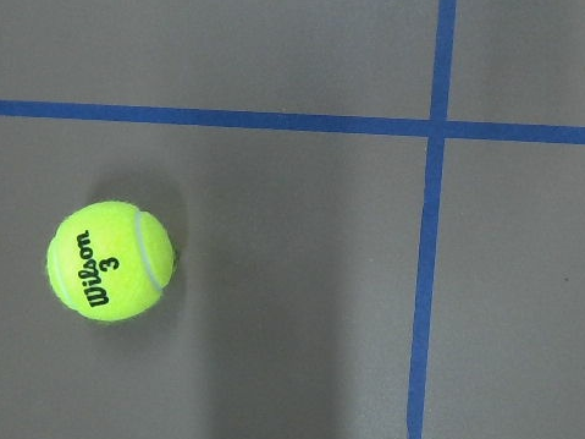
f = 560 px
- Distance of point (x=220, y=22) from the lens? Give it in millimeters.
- 352 millimeters
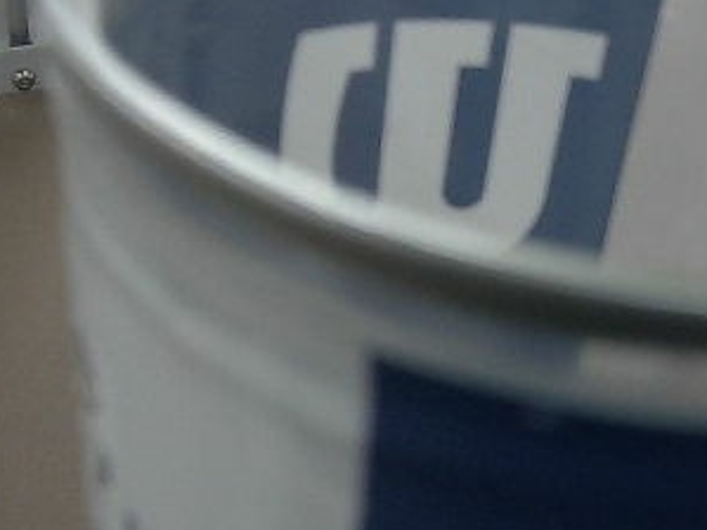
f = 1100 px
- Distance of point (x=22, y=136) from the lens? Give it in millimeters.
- 470 millimeters
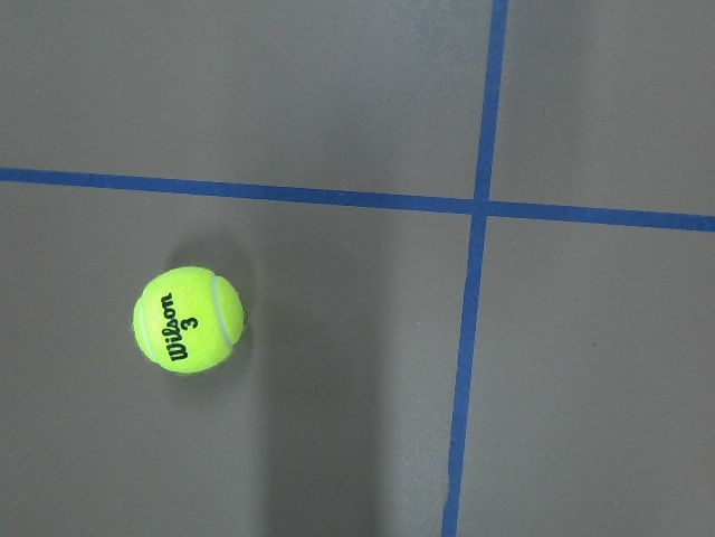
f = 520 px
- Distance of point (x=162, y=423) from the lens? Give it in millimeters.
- 383 millimeters
